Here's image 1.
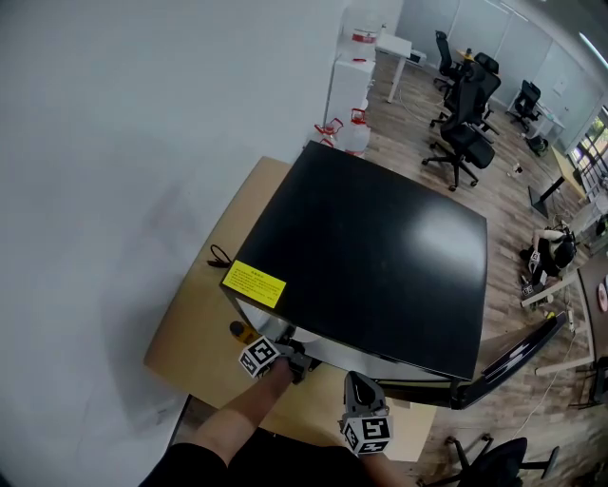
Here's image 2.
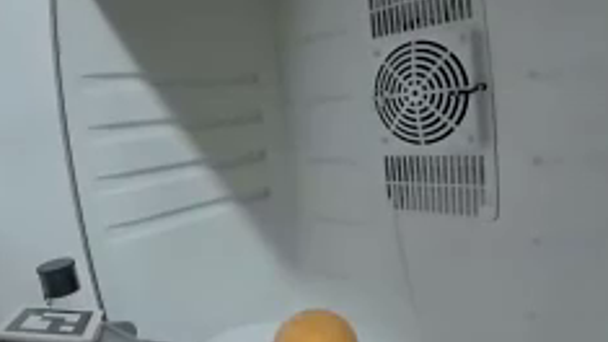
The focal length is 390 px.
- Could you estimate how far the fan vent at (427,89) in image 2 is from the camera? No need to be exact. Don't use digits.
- two hundred eighty-two millimetres
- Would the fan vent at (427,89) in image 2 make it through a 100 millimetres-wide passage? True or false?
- true
